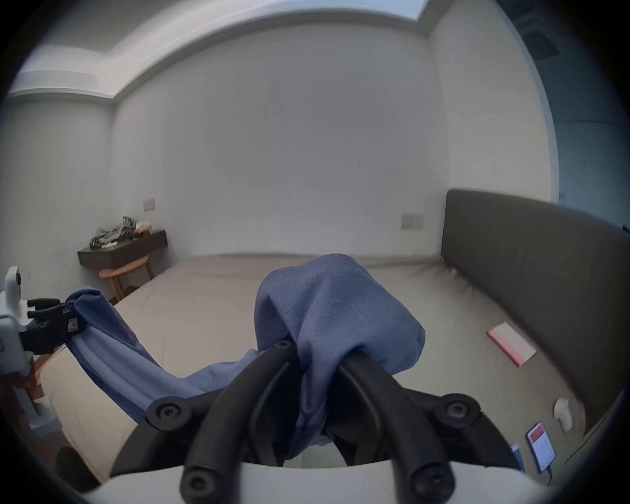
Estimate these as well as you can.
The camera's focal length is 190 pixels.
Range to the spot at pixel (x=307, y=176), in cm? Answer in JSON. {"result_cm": 119.4}
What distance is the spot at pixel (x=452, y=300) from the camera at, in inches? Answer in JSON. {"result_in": 29.4}
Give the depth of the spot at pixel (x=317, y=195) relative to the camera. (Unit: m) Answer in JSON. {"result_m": 1.232}
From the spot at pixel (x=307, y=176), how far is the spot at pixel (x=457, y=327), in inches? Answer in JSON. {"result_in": 45.7}
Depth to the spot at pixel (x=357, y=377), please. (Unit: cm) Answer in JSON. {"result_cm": 6.5}
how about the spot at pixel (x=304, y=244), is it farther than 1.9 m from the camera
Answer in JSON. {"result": false}
